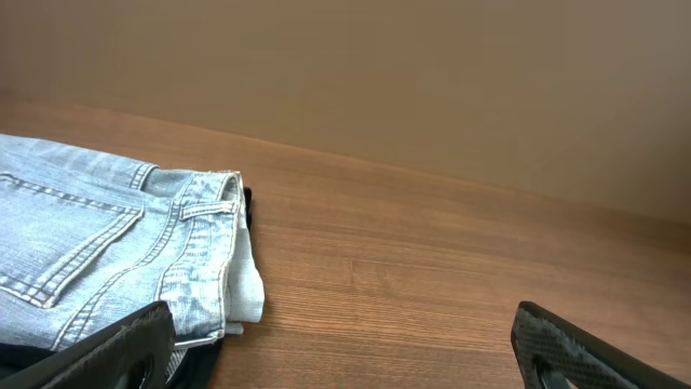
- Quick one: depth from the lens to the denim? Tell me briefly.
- Roughly 28.8 cm from the viewpoint.
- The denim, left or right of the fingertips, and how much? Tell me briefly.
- 18.6 cm left to line up with the denim.
